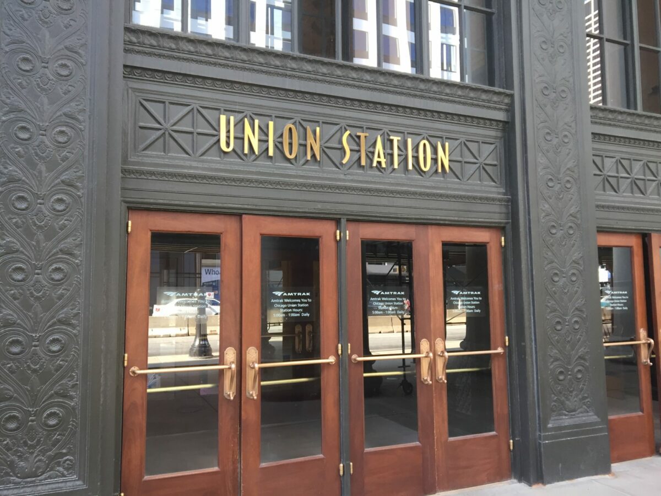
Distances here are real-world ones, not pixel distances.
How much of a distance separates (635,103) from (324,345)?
17.0ft

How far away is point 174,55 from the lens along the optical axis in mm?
4336

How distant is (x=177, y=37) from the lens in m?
4.33

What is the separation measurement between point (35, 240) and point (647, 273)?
6.63 m

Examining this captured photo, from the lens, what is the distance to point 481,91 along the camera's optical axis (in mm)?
5527

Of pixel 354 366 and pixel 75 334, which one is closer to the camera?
pixel 75 334

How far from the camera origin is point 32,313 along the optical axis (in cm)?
354

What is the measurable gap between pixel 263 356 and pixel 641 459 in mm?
4734

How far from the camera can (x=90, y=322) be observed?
3689mm

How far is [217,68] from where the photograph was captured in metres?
4.46

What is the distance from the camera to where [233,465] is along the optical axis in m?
4.27

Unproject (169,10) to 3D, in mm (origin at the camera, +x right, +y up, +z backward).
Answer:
(-1428, 2114, -4555)

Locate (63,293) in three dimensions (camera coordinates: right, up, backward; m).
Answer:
(-1.89, -0.32, -3.63)

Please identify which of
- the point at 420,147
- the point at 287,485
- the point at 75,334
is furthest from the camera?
the point at 420,147

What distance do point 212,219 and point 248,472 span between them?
2.16 m

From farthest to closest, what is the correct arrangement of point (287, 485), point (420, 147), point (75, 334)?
1. point (420, 147)
2. point (287, 485)
3. point (75, 334)

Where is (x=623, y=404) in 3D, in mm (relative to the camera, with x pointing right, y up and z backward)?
(3448, -1836, -6020)

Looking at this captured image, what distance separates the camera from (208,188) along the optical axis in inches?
172

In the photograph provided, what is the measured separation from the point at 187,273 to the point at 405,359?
225 cm

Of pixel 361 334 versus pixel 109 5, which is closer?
pixel 109 5

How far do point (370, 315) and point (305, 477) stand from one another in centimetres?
155

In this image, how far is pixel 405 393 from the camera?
4.98m

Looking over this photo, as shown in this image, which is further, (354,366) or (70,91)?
(354,366)
